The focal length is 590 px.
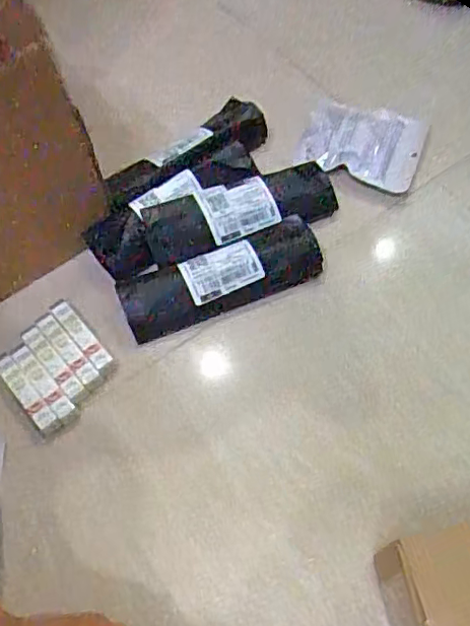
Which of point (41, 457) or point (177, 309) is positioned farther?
point (177, 309)

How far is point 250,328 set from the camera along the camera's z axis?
0.58 m

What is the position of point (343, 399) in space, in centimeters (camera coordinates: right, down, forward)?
(10.3, 8.2, 55.1)

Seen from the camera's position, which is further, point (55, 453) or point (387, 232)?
point (387, 232)

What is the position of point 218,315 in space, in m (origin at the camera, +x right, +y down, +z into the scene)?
(-0.016, 0.002, 0.599)

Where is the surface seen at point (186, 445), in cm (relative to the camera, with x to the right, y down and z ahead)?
(-4.4, 12.1, 53.4)

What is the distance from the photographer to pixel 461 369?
547 mm

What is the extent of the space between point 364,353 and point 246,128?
285 millimetres

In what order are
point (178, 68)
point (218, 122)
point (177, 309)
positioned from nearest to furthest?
point (178, 68) < point (177, 309) < point (218, 122)

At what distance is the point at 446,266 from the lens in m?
0.60

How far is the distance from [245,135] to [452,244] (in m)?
0.26

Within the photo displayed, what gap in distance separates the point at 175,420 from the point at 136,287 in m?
0.14

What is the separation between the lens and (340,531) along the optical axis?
489 millimetres

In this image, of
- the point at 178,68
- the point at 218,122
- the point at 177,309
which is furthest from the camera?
the point at 218,122

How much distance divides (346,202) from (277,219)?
0.09 meters

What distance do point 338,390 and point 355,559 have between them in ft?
0.50

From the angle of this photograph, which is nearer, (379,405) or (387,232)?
(379,405)

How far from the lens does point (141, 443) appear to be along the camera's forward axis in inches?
21.09

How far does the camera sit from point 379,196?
645 mm

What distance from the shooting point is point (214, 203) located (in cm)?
61.1

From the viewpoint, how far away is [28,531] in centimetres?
49.6

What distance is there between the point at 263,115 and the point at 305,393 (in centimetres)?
31.5

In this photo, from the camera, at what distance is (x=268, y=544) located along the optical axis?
1.592ft
